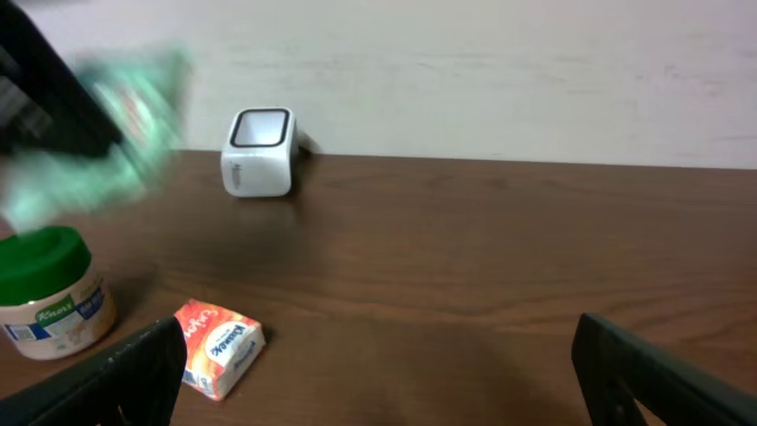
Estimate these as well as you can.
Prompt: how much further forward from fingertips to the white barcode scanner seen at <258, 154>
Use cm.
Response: 39.0 cm

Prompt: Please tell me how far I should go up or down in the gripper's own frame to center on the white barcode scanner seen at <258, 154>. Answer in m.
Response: down: 0.062 m

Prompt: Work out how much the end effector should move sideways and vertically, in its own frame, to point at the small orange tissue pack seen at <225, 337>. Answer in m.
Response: left: 0.108 m; down: 0.125 m

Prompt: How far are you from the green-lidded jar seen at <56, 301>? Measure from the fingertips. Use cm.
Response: 28.7 cm

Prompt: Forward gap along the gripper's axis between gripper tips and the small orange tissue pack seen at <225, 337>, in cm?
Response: 13.9 cm

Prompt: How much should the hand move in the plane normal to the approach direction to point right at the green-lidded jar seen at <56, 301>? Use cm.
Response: left: 22.7 cm; down: 9.9 cm

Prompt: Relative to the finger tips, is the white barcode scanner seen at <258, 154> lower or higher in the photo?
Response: higher

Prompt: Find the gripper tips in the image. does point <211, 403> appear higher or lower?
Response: lower

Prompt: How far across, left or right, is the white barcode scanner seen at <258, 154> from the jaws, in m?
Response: left: 0.148 m

